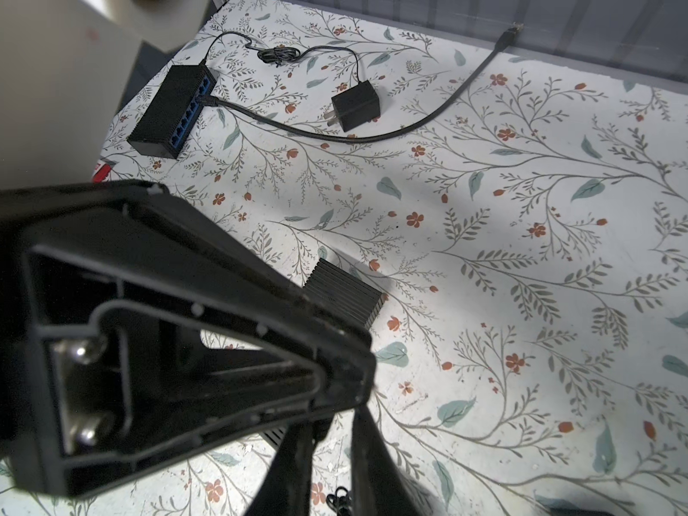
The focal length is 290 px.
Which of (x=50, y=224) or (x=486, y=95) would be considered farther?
(x=486, y=95)

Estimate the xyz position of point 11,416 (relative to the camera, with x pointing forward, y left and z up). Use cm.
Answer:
(5.9, 7.0, -3.1)

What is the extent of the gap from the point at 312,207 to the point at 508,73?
0.886 ft

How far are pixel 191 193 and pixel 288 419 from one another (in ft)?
1.178

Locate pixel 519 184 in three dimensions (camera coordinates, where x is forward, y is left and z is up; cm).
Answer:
(28.8, -17.0, 6.7)

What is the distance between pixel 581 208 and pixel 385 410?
24.2 centimetres

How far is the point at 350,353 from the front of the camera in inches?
2.99

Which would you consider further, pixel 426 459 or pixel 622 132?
pixel 622 132

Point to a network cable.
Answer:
(370, 139)

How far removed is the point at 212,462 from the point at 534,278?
31.4 cm

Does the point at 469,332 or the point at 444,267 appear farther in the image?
the point at 444,267

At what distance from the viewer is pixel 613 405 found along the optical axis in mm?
216

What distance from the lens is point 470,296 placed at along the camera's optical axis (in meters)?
0.260

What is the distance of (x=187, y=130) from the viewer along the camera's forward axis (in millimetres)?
401

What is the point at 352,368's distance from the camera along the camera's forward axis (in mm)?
79

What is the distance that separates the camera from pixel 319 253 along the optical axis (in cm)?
30.2

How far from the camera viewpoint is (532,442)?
217mm

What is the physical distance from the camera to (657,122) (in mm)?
285
